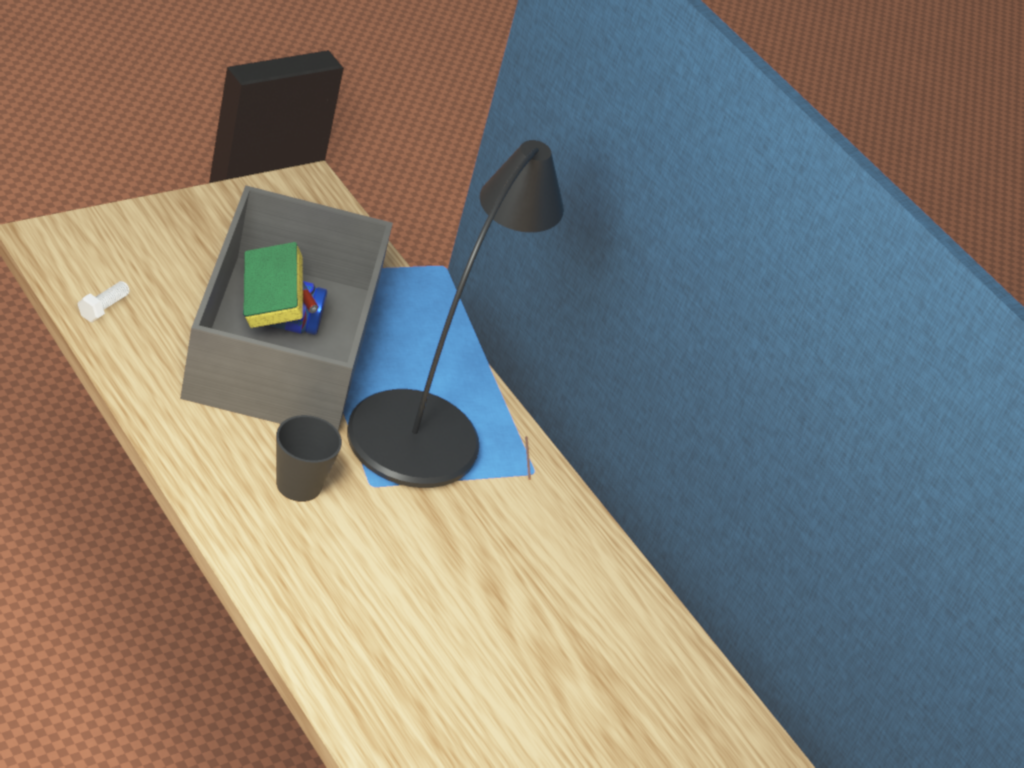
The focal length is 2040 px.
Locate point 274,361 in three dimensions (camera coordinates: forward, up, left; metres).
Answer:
(2.483, 0.027, 0.289)

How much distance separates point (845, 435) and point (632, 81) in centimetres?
58.1

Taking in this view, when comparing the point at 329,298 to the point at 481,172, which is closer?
the point at 329,298

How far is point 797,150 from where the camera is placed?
2555 mm

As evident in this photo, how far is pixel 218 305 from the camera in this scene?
104.59 inches

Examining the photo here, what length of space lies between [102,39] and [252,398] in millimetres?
2199

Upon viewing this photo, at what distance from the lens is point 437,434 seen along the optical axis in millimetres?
2573

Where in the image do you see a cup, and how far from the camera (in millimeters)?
(305, 456), 2486 millimeters

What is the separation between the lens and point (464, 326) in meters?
2.766

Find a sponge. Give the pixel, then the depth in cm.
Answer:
(273, 284), 258.3 cm

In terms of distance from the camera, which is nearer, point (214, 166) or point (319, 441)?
point (319, 441)

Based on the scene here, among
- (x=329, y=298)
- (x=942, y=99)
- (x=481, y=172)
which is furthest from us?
(x=942, y=99)

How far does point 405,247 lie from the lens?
13.788ft

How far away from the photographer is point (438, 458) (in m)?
2.541

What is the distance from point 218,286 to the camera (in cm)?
259.3

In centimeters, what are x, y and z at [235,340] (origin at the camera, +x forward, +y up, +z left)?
(246.8, 5.3, 33.4)

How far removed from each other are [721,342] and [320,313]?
21.64 inches

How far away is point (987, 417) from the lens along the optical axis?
2389 millimetres

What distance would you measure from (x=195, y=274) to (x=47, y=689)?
841 millimetres
